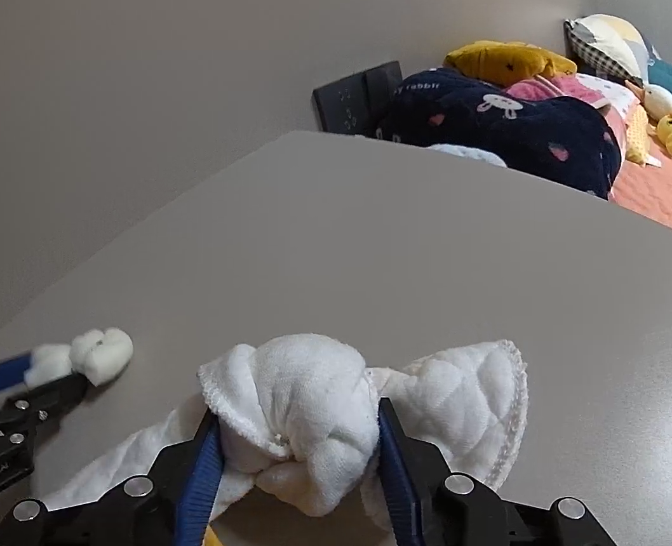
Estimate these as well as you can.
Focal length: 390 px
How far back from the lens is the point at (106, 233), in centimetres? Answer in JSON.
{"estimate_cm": 32.9}
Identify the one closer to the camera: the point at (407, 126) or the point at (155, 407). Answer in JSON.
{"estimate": "point at (155, 407)"}
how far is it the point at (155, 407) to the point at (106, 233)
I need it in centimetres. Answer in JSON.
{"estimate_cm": 22.9}
